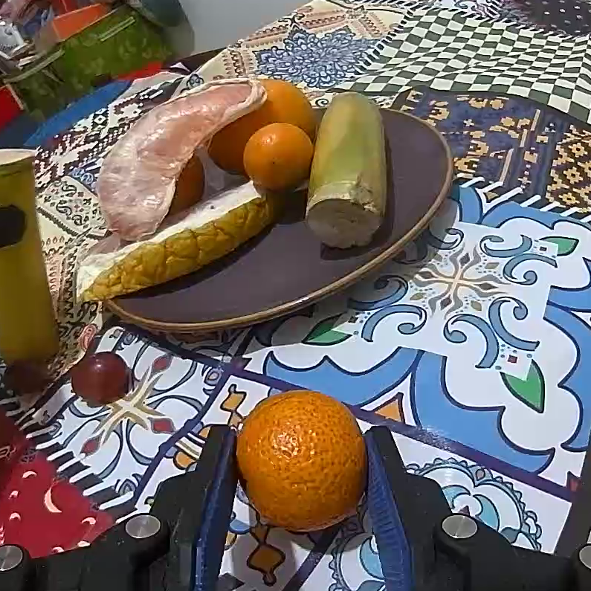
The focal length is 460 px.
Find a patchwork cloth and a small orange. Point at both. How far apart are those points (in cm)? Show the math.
Patchwork cloth: pixel (578, 351), depth: about 14.0 cm
Small orange: pixel (302, 455), depth: about 10.2 cm
Offset across the image: about 10.0 cm
Depth offset = 14.0 - 10.2 = 3.8 cm
Straight-line distance = sqrt(offset across the image^2 + depth offset^2) = sqrt(10.0^2 + 3.8^2) = 10.7 cm
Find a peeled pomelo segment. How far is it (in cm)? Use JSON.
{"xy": [145, 163], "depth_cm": 20.2}
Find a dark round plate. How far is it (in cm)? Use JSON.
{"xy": [281, 270], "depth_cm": 20.5}
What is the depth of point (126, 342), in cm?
20.9
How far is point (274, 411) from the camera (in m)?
0.112
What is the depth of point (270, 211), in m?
0.226
